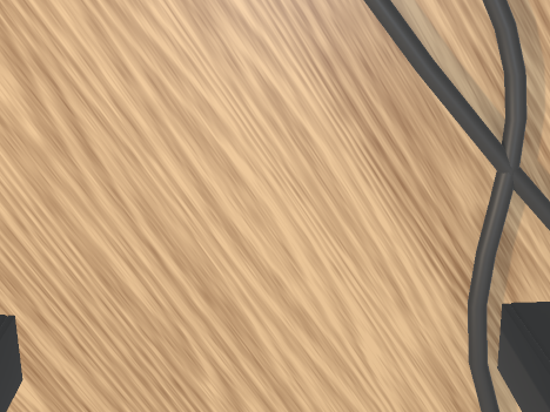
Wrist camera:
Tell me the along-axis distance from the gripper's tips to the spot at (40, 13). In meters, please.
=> 0.093 m
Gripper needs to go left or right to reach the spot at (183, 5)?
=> left
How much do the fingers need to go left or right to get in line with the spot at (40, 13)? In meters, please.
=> left by 0.055 m
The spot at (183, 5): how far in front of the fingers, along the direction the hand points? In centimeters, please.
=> 9.4 cm
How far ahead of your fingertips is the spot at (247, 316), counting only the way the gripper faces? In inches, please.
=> 3.9 in
